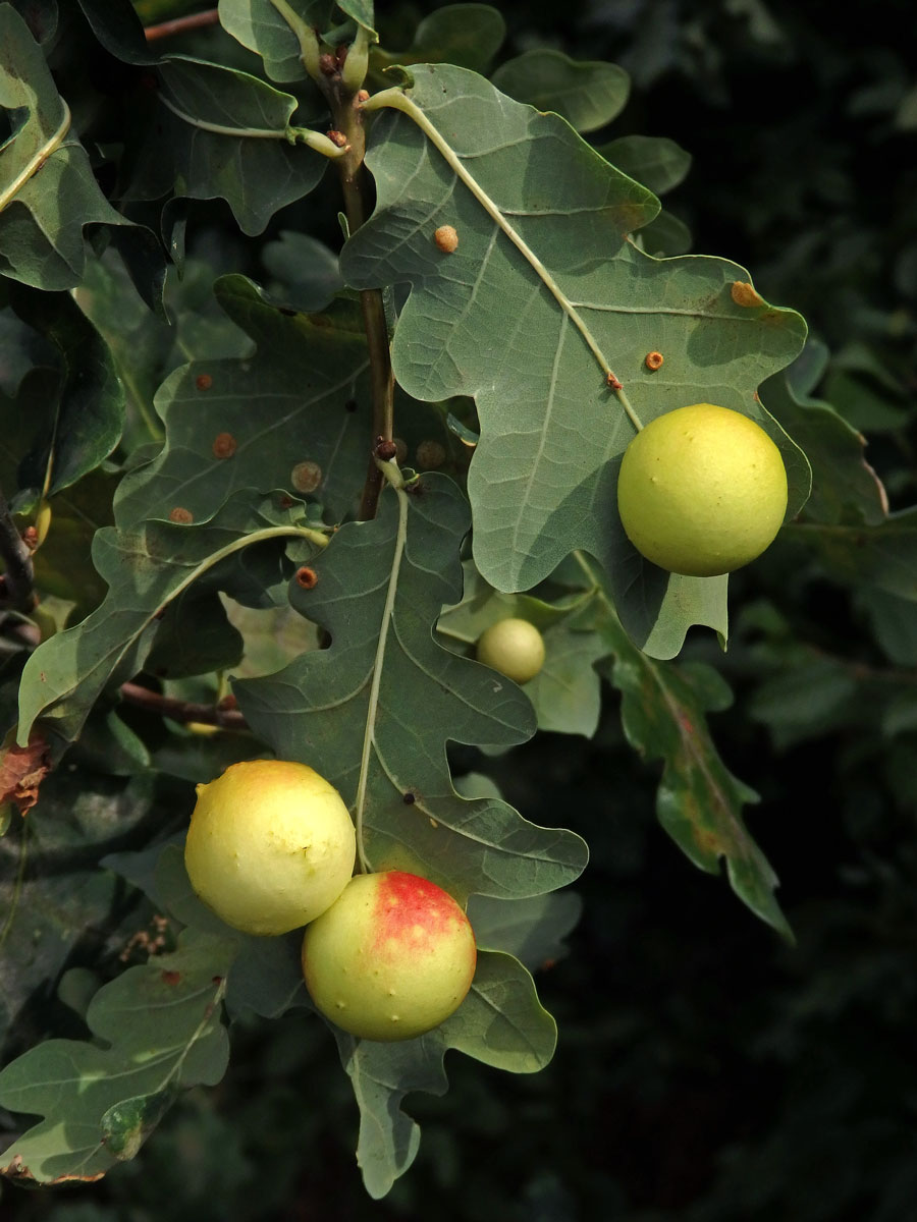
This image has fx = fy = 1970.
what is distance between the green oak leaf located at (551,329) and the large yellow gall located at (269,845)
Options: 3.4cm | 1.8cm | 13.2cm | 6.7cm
6.7cm

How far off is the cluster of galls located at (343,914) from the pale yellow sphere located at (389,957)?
0.9cm.

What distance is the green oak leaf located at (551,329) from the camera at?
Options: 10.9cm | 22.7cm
22.7cm

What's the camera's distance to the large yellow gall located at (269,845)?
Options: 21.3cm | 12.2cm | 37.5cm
21.3cm

